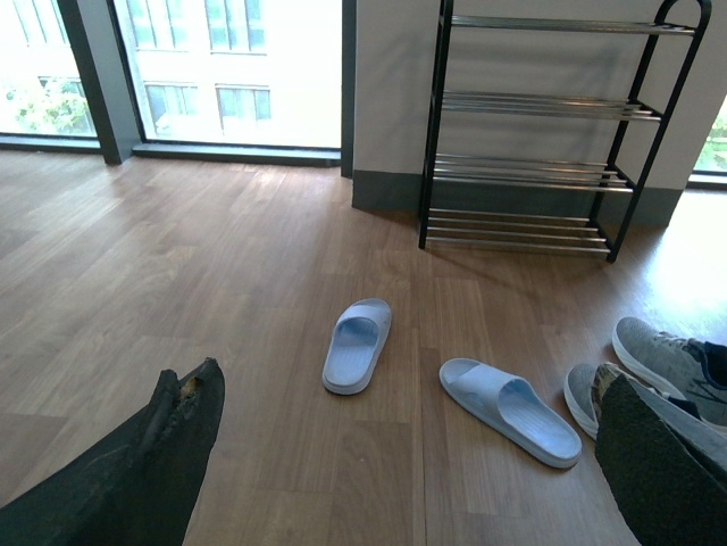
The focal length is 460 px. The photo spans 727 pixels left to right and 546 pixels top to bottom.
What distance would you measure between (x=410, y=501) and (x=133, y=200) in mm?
1221

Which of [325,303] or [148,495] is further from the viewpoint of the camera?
[325,303]

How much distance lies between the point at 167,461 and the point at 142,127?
2.149 meters

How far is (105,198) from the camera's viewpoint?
139.7 cm

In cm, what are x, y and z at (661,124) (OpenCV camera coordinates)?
(69.7, -36.1, 104.7)

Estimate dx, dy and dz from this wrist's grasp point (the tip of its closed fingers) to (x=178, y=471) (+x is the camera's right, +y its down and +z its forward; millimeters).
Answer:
(-41, 12, -22)

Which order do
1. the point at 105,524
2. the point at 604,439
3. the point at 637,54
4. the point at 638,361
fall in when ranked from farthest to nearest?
the point at 637,54 → the point at 638,361 → the point at 604,439 → the point at 105,524

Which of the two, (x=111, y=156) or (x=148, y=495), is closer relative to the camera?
(x=148, y=495)

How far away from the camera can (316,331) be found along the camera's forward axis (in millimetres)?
862

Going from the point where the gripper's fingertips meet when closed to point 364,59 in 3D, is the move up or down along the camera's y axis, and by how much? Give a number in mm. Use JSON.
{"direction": "up", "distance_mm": 598}

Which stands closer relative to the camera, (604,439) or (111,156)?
(604,439)

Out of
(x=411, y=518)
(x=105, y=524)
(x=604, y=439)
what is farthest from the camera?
(x=411, y=518)

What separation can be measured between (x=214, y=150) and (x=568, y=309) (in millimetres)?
1371

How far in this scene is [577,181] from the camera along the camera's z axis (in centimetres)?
127.2

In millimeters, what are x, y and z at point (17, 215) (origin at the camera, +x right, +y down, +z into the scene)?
(-997, -185, 1294)

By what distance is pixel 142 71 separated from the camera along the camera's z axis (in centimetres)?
183.6

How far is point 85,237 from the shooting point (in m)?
1.183

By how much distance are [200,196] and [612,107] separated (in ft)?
3.850

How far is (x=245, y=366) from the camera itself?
30.91 inches

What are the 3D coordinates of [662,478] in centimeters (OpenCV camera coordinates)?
(5.2, 3.5, 7.8)

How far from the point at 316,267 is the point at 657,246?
880 millimetres

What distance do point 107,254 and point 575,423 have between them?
1084 millimetres

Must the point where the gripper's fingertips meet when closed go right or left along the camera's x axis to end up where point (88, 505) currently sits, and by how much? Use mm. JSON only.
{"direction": "left", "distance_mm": 45}

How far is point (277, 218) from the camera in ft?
4.182

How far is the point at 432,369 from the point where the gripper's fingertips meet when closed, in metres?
0.703

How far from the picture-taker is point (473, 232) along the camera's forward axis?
3.969ft

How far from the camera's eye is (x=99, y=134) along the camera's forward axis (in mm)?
1710
